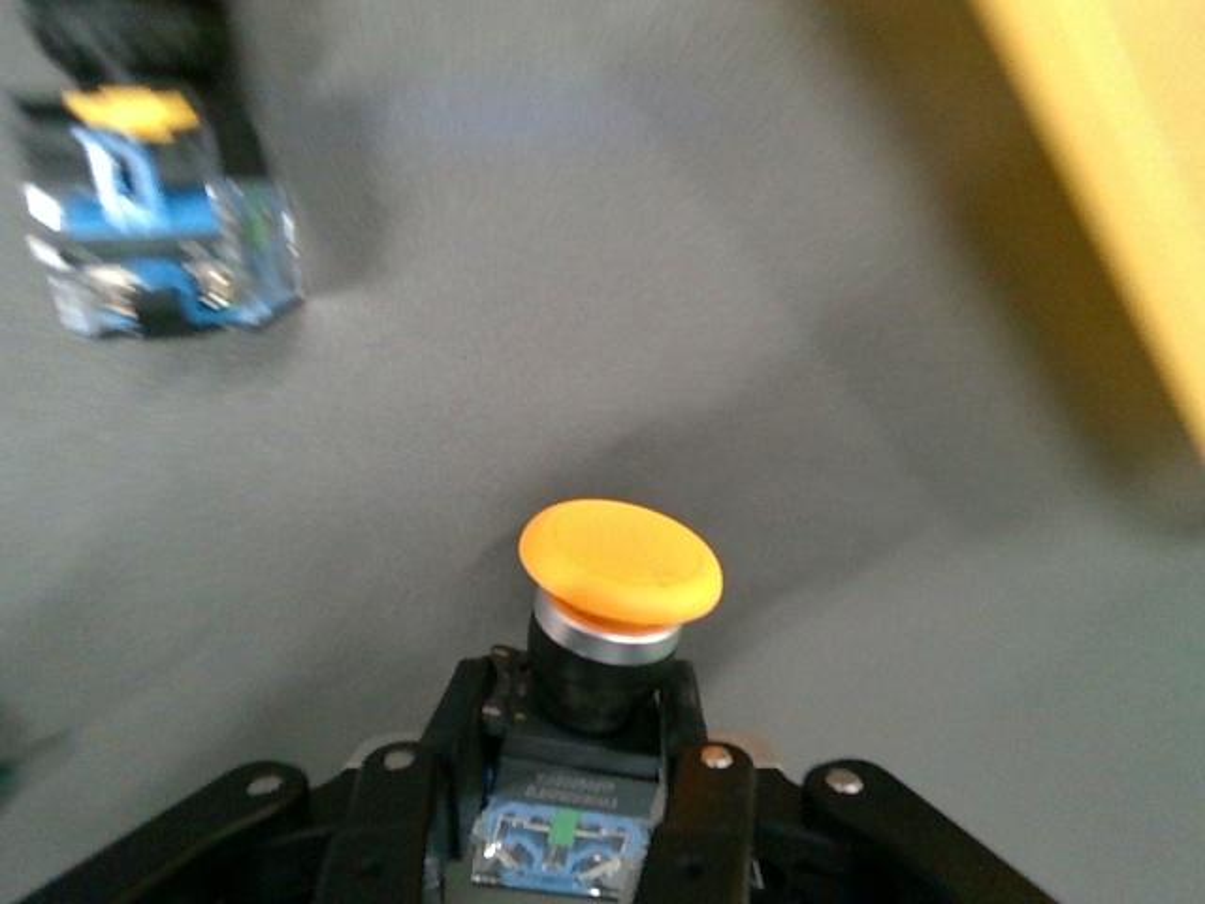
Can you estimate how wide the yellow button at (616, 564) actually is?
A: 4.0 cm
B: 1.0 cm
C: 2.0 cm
A
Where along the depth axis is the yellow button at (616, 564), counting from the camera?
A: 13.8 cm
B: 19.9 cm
A
